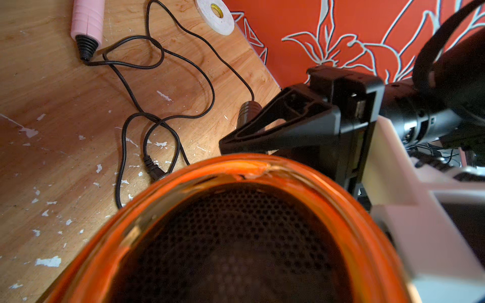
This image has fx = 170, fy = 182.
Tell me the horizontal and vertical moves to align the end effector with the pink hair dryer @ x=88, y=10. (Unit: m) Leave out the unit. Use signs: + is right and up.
(-0.230, +0.142)
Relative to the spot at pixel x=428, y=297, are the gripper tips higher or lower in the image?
higher
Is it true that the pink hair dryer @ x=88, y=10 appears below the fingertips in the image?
no
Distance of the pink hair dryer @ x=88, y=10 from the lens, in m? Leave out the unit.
0.248
